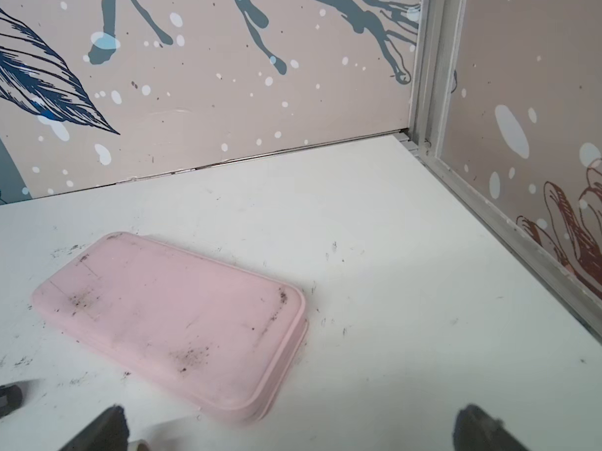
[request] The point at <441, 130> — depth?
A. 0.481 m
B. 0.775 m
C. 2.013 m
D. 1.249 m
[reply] A
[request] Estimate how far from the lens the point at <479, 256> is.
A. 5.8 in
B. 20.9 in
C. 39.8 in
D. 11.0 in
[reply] D
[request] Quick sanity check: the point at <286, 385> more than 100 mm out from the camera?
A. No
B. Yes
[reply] B
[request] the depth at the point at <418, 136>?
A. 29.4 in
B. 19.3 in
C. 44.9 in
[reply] B
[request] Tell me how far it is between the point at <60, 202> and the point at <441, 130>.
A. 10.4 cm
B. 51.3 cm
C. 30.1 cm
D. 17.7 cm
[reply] B
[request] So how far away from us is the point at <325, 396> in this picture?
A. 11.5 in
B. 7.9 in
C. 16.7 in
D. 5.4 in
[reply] B
